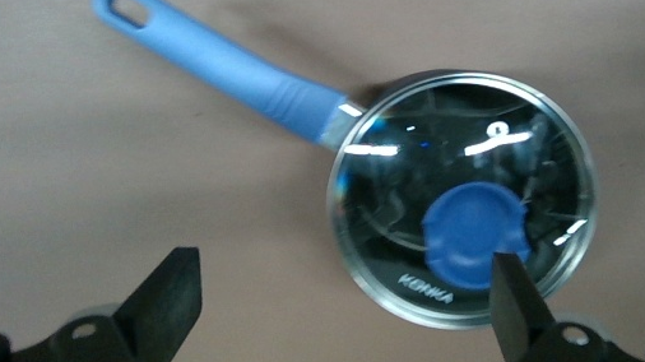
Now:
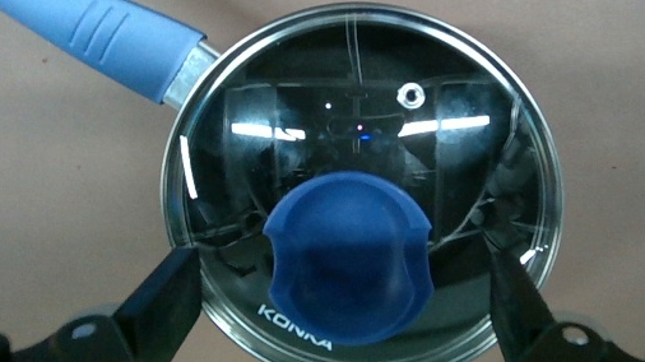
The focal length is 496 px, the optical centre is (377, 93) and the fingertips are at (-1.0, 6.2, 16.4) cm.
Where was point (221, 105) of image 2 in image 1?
[368, 144]
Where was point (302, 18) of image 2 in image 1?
[422, 82]
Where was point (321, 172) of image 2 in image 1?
[449, 183]
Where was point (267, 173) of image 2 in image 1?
[401, 186]
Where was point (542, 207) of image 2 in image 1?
[585, 196]
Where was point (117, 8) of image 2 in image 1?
[295, 83]
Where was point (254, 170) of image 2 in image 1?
[391, 184]
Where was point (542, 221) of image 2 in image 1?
[581, 208]
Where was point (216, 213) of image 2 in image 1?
[365, 215]
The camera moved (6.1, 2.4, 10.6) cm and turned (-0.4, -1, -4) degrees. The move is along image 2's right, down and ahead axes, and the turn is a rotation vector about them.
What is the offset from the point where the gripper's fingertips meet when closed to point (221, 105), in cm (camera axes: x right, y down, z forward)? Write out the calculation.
Same point in image 1: (368, 144)
Lens distortion: small
Without the rotation = (368, 144) rotated by (0.4, 1, 4) degrees = (373, 140)
Disparity in x = 373 - 221 = 152 px
Pixels from centre = 373 - 377 = -4 px
Depth = (focal length * move right - pixels from centre * move ahead) / disparity = (496 * 6.1 - (-4) * 10.6) / 152 = (3025.6 - (-42.4)) / 152 = 3068 / 152 = 20.2 cm
Right of the camera = (x - centre x) * depth / focal length = (221 - 377) * 20.2 / 496 = -6.4 cm
Down from the camera = (y - centre y) * depth / focal length = (105 - 93) * 20.2 / 496 = 0.5 cm
Offset = (right, down, depth) - fingertips = (-6.4, 0.5, 20.2) - (-1.0, 6.2, 16.4) = (-5.4, -5.7, 3.8) cm
Would the fingertips close on that exact spot? no
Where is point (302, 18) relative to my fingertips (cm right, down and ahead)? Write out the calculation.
Same point in image 1: (422, 82)
Lens distortion: small
Without the rotation = (422, 82) rotated by (0.4, 1, 4) degrees = (432, 82)
Disparity in x = 432 - 302 = 130 px
Pixels from centre = 432 - 377 = 55 px
Depth = (focal length * move right - pixels from centre * move ahead) / disparity = (496 * 6.1 - 55 * 10.6) / 130 = (3025.6 - 583) / 130 = 2442.6 / 130 = 18.8 cm
Right of the camera = (x - centre x) * depth / focal length = (302 - 377) * 18.8 / 496 = -2.8 cm
Down from the camera = (y - centre y) * depth / focal length = (18 - 93) * 18.8 / 496 = -2.8 cm
Offset = (right, down, depth) - fingertips = (-2.8, -2.8, 18.8) - (-1.0, 6.2, 16.4) = (-1.8, -9.0, 2.4) cm
Would the fingertips close on that exact spot? no
